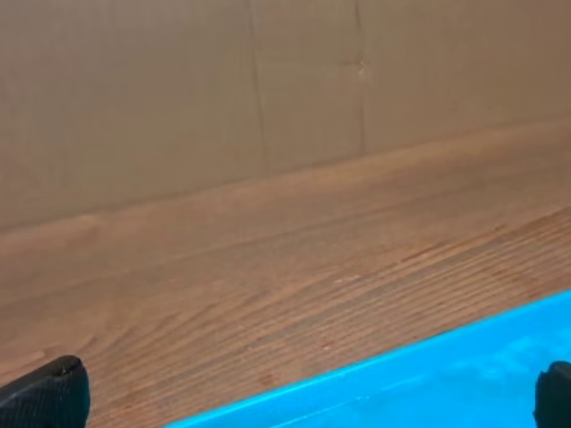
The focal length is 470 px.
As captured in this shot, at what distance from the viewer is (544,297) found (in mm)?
363

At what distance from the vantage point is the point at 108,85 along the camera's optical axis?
557 mm

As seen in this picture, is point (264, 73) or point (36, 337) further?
point (264, 73)

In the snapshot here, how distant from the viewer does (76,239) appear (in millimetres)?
544

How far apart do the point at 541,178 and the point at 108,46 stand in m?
0.535

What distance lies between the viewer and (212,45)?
56.9cm

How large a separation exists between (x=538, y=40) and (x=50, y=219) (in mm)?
739

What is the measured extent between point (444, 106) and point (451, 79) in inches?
1.58

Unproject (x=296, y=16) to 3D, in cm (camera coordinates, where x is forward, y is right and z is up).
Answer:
(58.2, 1.5, 24.7)

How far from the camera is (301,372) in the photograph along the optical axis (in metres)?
0.326

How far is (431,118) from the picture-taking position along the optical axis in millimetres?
688

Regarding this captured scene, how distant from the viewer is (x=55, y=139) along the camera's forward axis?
0.565 metres

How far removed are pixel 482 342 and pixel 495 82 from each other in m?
0.512

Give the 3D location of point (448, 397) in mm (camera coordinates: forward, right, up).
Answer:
(287, 104, -116)

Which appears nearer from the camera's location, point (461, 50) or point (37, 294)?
point (37, 294)

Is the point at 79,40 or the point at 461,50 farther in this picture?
the point at 461,50

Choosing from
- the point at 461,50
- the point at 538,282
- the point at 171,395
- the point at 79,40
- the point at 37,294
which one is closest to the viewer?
the point at 171,395

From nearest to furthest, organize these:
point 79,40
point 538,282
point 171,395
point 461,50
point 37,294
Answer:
point 171,395, point 538,282, point 37,294, point 79,40, point 461,50

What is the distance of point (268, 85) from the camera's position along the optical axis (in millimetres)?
606

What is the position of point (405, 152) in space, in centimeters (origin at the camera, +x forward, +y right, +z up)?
(67.1, 17.6, 9.0)

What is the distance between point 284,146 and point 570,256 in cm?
37.7

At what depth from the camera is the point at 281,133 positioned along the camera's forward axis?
63.6 centimetres

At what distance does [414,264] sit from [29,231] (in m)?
0.454
